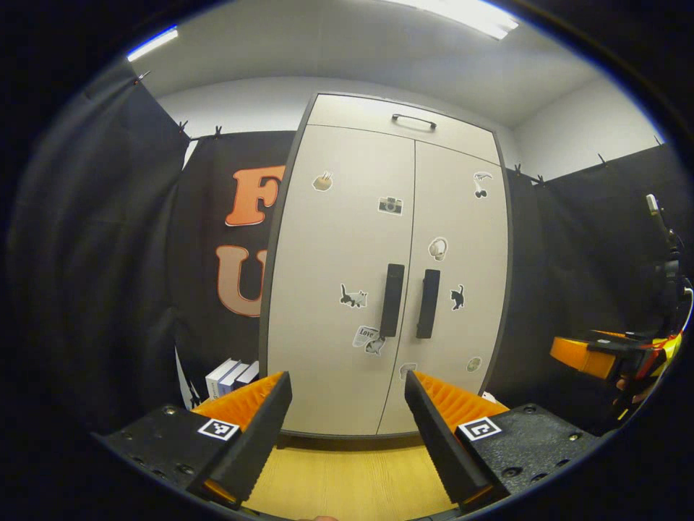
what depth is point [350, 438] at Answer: 389 mm.
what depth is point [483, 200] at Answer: 461 mm.
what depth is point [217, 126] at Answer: 963 mm.
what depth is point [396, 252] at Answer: 436 mm.
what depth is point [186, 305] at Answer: 864 mm.
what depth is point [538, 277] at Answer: 881 mm.
